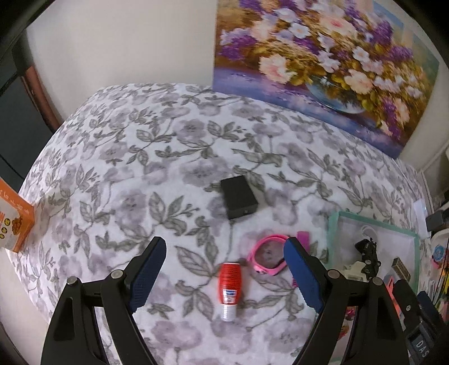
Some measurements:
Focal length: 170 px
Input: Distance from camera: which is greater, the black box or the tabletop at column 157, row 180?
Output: That would be the tabletop.
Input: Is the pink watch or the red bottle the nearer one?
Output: Going with the red bottle.
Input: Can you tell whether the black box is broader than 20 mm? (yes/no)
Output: Yes.
